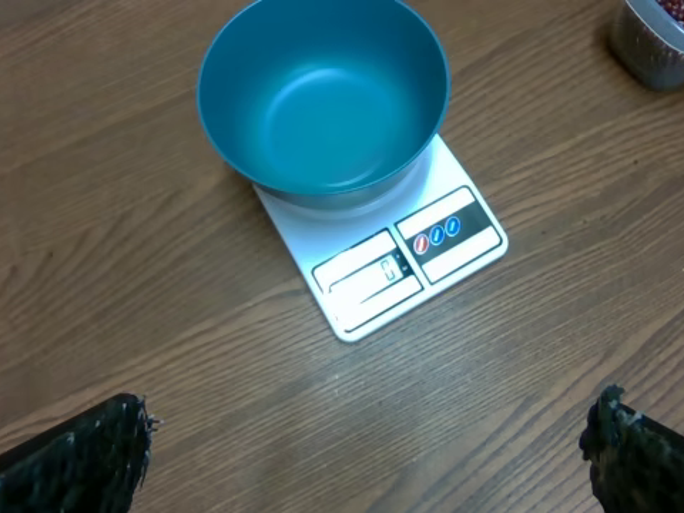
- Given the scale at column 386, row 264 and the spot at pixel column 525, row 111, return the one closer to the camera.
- the scale at column 386, row 264
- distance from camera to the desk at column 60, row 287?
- approximately 38.3 centimeters
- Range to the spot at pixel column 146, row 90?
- approximately 44.0 centimeters
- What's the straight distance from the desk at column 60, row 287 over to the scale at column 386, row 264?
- approximately 26.1 centimeters
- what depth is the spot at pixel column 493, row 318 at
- approximately 34.8 centimeters
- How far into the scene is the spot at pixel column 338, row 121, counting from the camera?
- approximately 36.6 centimeters
